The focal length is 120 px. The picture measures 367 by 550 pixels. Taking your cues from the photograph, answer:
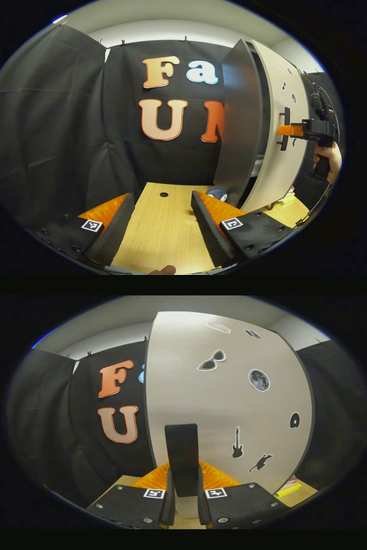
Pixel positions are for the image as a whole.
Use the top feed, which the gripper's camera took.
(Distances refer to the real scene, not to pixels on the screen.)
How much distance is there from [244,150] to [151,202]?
592 mm

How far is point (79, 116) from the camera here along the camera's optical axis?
0.524 meters

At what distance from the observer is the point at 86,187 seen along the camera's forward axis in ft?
1.792

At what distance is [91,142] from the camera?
622 millimetres

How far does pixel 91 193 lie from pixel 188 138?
0.807 m

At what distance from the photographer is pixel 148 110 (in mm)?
807

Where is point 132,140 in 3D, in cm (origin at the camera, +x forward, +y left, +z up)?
(85.4, 37.3, -2.0)

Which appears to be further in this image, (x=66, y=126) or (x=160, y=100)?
(x=160, y=100)

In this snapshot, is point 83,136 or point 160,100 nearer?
point 83,136

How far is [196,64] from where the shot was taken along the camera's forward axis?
2.576 ft

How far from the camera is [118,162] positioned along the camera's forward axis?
0.821 m

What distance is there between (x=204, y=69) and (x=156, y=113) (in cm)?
53.3

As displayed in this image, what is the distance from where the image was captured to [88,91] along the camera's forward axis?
569 millimetres

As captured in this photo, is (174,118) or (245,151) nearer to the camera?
(245,151)

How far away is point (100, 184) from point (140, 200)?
12.93 inches

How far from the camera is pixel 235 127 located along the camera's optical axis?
1.765 ft

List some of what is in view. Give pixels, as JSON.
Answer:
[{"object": "wooden table", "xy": [161, 232]}]

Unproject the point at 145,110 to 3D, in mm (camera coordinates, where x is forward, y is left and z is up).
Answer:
(806, 255, 219)
